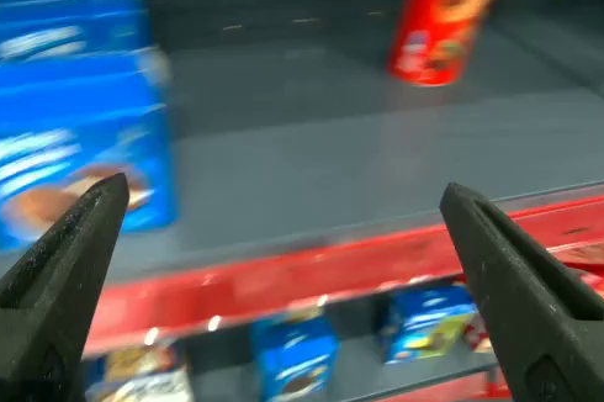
Operator: Can you estimate how wide the blue box at column 429, row 313 actually is? [cm]
Robot: 12.4
Operator: Tell which is farther away: the red can at column 445, row 10 or the blue box at column 429, row 313.
Robot: blue box
